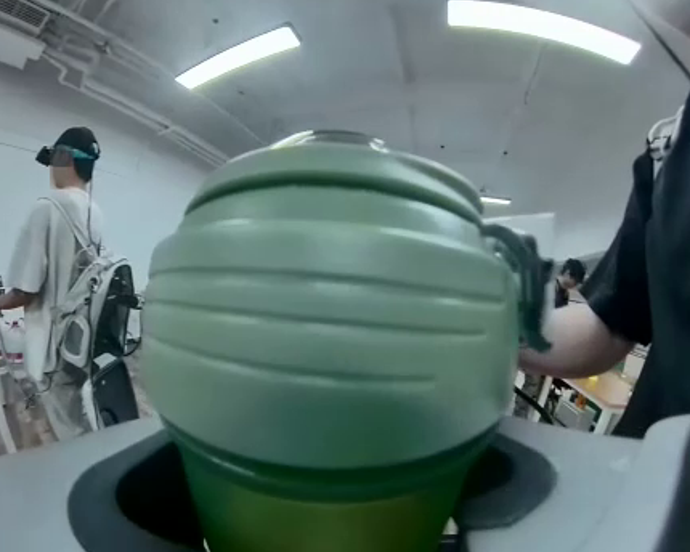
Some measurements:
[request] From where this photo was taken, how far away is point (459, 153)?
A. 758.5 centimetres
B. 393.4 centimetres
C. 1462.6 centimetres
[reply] B
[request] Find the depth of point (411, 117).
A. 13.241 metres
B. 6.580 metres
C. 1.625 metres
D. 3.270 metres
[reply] D
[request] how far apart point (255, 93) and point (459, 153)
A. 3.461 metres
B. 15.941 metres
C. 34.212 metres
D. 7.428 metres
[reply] A
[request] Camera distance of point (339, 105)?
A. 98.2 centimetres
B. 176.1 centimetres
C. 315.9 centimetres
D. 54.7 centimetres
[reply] C
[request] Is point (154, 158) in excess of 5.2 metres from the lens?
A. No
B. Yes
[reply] A
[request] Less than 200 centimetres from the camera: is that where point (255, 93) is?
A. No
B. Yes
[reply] A
